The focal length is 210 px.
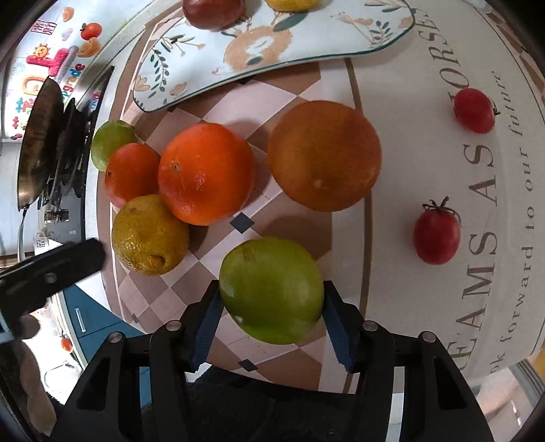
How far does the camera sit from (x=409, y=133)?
101 millimetres

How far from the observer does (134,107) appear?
19.9 centimetres

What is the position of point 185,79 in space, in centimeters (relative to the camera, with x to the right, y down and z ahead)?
(-8.4, -14.9, 15.3)

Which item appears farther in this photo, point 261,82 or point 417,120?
point 261,82

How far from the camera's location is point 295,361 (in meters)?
0.137

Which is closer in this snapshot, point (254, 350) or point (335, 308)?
point (335, 308)

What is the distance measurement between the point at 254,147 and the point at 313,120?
72 millimetres

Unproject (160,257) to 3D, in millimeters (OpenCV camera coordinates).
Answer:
(-73, 18, 125)

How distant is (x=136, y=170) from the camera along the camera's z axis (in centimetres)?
14.3

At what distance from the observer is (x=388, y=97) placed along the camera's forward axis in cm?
10.2

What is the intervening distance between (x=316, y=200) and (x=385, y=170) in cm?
5.9

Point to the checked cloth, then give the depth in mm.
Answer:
(221, 112), 148 mm

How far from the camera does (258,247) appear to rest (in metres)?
0.096

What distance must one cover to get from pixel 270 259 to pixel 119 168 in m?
0.150

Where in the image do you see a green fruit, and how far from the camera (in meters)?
(271,289), 0.086 meters

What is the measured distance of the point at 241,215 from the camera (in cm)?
14.6

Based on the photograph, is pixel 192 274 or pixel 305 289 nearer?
pixel 305 289

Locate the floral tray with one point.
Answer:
[340, 34]

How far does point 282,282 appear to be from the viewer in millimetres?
87

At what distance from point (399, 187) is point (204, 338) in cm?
13.0
